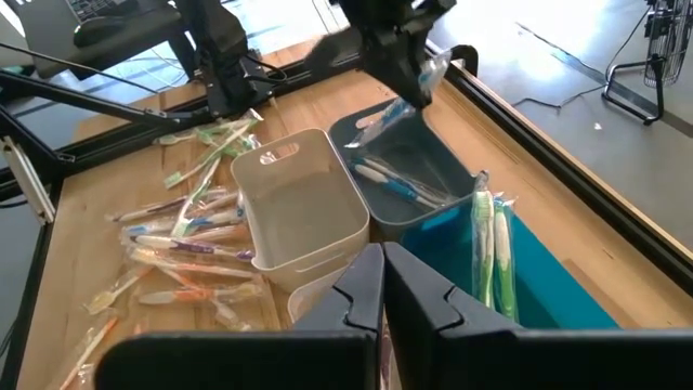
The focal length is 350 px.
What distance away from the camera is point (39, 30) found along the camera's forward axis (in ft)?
3.07

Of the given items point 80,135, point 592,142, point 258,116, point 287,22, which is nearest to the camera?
point 258,116

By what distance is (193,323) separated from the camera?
0.42m

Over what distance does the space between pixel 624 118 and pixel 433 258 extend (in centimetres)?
171.5

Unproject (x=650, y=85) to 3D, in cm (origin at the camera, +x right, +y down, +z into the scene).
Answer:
(132.7, -49.0, 154.9)

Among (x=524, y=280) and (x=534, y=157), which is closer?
(x=524, y=280)

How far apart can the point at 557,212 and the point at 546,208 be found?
0.01 meters

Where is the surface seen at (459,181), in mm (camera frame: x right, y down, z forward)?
(139, -17, 457)

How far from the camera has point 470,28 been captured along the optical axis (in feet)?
7.61

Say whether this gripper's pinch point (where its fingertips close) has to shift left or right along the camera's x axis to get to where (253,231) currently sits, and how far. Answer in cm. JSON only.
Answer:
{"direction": "left", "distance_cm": 13.3}

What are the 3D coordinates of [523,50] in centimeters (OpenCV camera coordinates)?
(101.6, -86.1, 207.5)

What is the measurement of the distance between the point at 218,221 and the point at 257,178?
0.08 metres

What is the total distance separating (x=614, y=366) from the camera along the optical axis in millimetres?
35

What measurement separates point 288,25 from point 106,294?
2696 mm

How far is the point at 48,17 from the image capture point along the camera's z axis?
0.99m

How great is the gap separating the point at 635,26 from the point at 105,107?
2.65 metres

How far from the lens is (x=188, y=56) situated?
96.6 cm

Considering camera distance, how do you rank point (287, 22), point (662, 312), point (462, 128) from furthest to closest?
point (287, 22) > point (462, 128) > point (662, 312)

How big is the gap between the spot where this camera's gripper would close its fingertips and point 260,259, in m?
0.31

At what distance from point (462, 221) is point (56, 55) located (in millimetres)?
996

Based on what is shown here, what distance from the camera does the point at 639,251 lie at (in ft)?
1.28

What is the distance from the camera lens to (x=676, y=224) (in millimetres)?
1270

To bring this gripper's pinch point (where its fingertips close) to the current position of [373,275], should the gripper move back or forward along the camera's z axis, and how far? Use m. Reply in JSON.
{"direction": "back", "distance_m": 0.029}

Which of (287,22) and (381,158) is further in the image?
(287,22)

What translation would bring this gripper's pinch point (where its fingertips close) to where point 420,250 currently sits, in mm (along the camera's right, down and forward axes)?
(69, 47, 303)

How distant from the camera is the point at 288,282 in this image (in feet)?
1.28

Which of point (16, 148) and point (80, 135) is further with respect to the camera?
point (80, 135)
